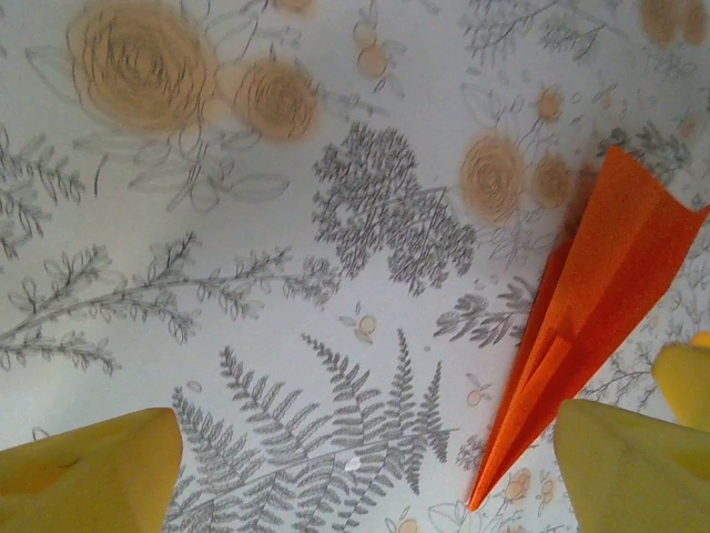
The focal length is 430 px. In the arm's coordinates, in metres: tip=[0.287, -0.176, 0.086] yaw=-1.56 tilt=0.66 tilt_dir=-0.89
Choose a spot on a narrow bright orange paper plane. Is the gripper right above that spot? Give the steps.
Narrow bright orange paper plane: at (605, 278)
Going straight down, the gripper lands at: (264, 355)
Gap right in the picture ≈ 0.185 m
Gap up in the picture ≈ 0.017 m
Picture right, in the arm's axes = (cos(yaw), sin(yaw)) = (cos(-1.56), sin(-1.56)) = (0.011, -1.000)
Picture up, in the arm's axes = (-sin(yaw), cos(yaw)) = (1.000, 0.011)
Move = gap right * picture right + gap up * picture up = 0.185 * (0.011, -1.000) + 0.017 * (1.000, 0.011) = (0.019, -0.185) m
Goal = tip + move = (0.287, -0.176) + (0.019, -0.185) = (0.306, -0.361) m
Distance to move = sqrt(0.019^2 + (-0.185)^2) = 0.186 m
Lined up (within 0.02 m)? 0.186 >= 0.02, so no
